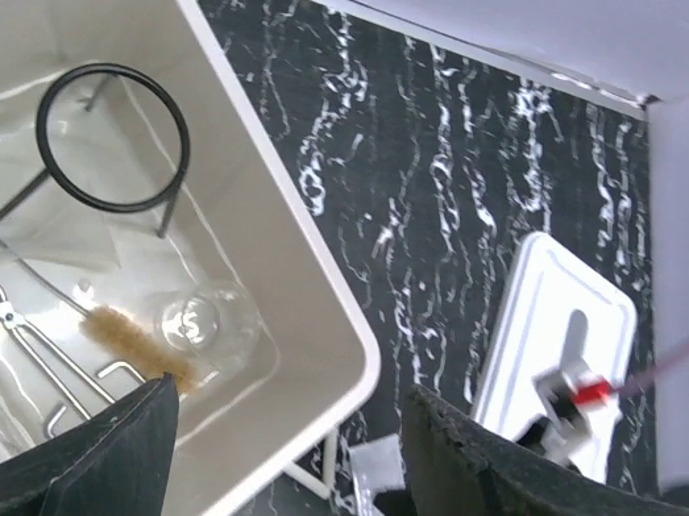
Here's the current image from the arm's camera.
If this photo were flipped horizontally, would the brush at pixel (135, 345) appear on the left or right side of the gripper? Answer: Right.
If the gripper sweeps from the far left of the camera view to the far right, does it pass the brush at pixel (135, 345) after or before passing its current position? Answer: Before.
